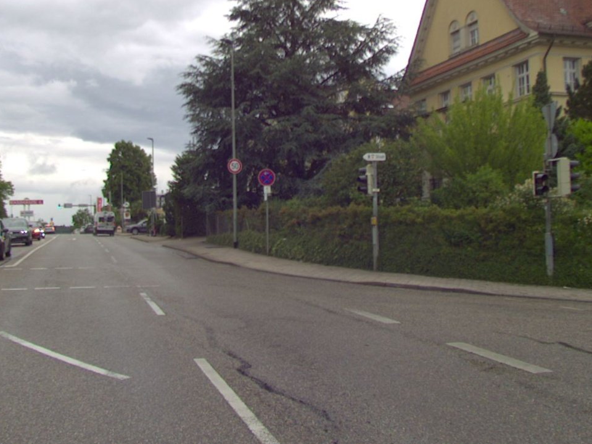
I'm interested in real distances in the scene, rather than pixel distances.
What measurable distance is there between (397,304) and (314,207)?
1215 cm

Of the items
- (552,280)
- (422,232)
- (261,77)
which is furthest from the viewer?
(261,77)

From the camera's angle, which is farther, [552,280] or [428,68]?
[428,68]

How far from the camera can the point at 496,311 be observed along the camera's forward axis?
1019 centimetres

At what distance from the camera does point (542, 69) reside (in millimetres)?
24241

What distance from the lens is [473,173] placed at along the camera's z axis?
62.4ft

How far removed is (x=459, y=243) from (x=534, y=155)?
5.26 m

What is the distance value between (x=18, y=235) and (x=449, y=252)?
83.9ft

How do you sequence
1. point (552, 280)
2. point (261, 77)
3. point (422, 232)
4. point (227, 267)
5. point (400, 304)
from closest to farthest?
point (400, 304) < point (552, 280) < point (422, 232) < point (227, 267) < point (261, 77)

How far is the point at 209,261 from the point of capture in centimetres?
2118

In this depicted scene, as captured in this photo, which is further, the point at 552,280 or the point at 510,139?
the point at 510,139

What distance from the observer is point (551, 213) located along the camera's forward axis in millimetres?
15590

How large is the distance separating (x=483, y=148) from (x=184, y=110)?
19.6 m

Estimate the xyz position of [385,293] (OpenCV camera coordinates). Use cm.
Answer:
(173, 136, 1244)

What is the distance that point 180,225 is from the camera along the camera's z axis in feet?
136

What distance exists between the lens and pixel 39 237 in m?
45.2

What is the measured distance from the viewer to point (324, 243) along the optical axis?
1932 centimetres

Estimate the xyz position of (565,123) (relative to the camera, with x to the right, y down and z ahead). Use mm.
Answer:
(9921, -3569, 23861)

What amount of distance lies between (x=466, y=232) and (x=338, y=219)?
503 cm

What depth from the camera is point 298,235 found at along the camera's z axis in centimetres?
2077

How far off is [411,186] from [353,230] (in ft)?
8.66

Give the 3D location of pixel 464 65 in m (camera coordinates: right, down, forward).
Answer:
(8.73, -7.99, 33.03)

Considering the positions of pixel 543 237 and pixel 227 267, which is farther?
pixel 227 267
